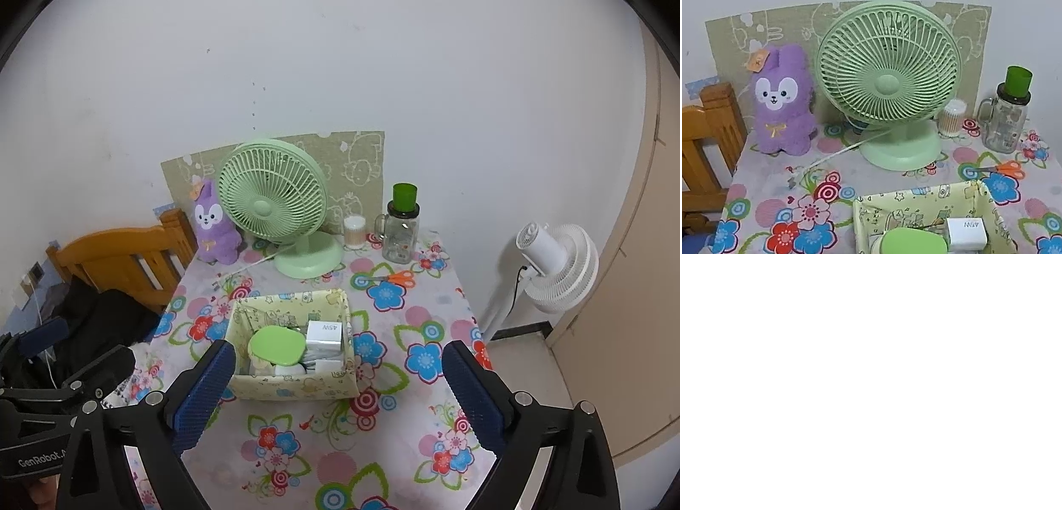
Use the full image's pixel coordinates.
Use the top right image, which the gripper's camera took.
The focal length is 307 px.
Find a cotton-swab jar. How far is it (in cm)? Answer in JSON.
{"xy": [952, 118], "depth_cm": 64.4}
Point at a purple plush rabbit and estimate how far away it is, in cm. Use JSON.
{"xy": [781, 102], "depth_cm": 56.4}
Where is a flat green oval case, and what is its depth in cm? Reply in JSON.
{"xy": [914, 250], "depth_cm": 40.9}
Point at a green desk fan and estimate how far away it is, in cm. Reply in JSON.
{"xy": [889, 82], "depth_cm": 41.9}
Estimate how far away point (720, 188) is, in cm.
79.6
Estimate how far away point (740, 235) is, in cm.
48.8
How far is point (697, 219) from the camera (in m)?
0.858
